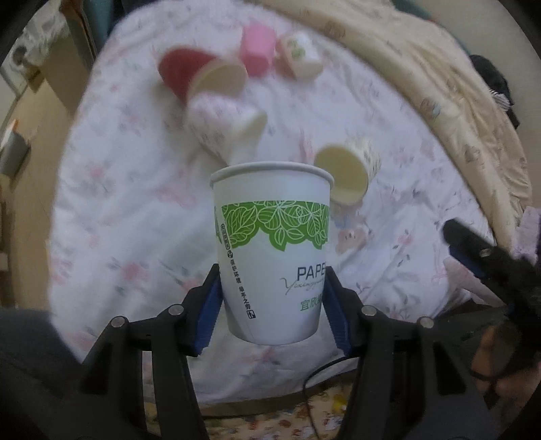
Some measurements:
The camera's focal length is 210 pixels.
Operator: The spot at pixel <303, 120> is how far from the camera?
Robot: About 27.4 centimeters.
Operator: Please give distance of the spot at pixel <94, 205> from the spot at pixel <413, 107>.
Robot: 59.1 centimeters
Operator: Measure the spot at pixel <207, 68> to the spot at pixel <389, 82>, straight line.
Robot: Roughly 40.6 centimeters.
Operator: What's the camera's distance to the spot at pixel <389, 82>?
Robot: I'd say 34.3 centimeters.
Operator: From this vantage point, how far off is the spot at pixel <94, 205>?
Robot: Estimated at 17.7 centimeters.
Operator: Compare the depth of the spot at pixel <207, 68> and the spot at pixel <251, 297>; which is closer to the camera?
Robot: The spot at pixel <251, 297>, I think.
Operator: What's the range from the camera to the spot at pixel <413, 107>?
Robot: The camera is 33.6 centimeters from the spot at pixel <413, 107>.
Operator: Is the separation between the spot at pixel <132, 178> and the camera under 30 centimeters? Return a boolean.
Robot: True
